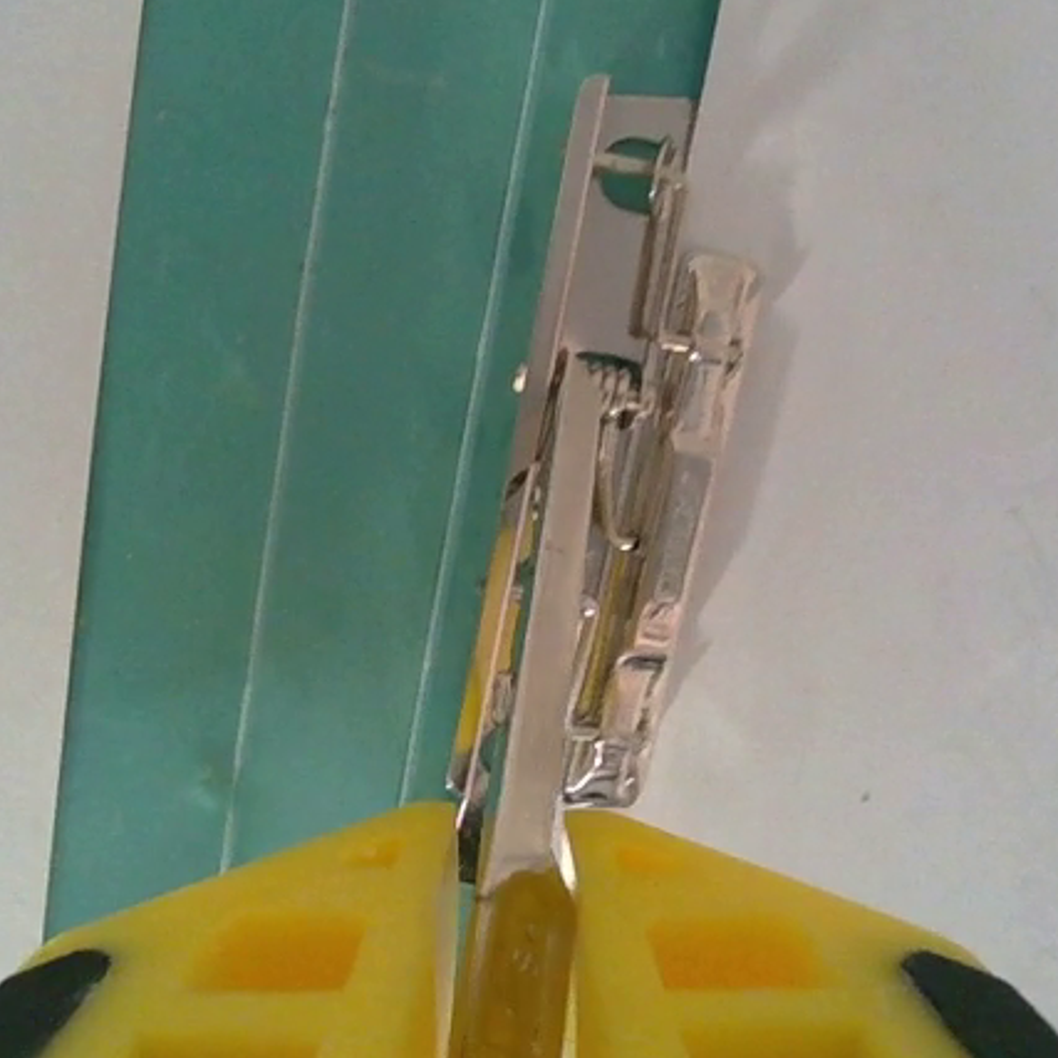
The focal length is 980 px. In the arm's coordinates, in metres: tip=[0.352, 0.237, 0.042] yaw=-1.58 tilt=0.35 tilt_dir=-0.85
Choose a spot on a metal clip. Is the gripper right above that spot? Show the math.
Metal clip: pixel (618, 447)
Where the gripper would land: (511, 855)
Gap right in the image ≈ 0.018 m
Gap up in the image ≈ 0.035 m
Image right, in the arm's axes = (cos(yaw), sin(yaw)) = (cos(-1.58), sin(-1.58)) = (-0.009, -1.000)
Image up, in the arm's axes = (-sin(yaw), cos(yaw)) = (1.000, -0.009)
Move = gap right × image right + gap up × image up = 0.018 × (-0.009, -1.000) + 0.035 × (1.000, -0.009) = (0.035, -0.018) m
New position = tip + move = (0.352, 0.237) + (0.035, -0.018) = (0.387, 0.219) m
Length of the move = √(0.035² + (-0.018)²) = 0.039 m
Lined up (within 0.02 m)? 0.039 ≥ 0.02, so no
